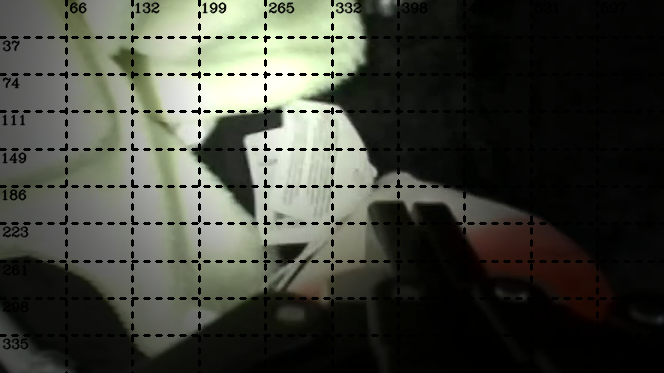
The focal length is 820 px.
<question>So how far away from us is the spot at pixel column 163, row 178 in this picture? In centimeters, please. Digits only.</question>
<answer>21.5</answer>
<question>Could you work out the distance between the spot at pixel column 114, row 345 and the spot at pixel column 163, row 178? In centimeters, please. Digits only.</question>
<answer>7.4</answer>
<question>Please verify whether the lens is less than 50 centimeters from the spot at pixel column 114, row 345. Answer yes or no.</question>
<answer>Yes</answer>
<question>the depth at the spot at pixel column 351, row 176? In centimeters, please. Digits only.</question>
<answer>23.6</answer>
